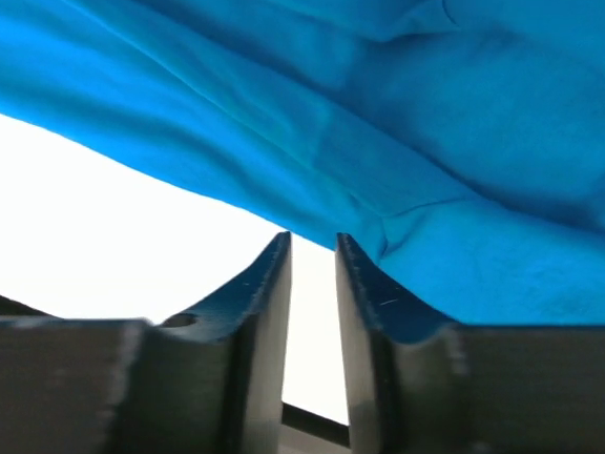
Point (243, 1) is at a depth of 16.0 cm.
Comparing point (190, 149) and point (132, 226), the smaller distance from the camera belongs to point (190, 149).
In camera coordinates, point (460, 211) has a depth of 18.7 cm.
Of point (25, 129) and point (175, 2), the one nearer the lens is point (175, 2).
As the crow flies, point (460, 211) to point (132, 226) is 19.4 cm.
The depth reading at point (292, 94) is 17.9 cm.
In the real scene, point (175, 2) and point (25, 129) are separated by 13.2 cm, point to point.
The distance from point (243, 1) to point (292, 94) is 4.1 cm.
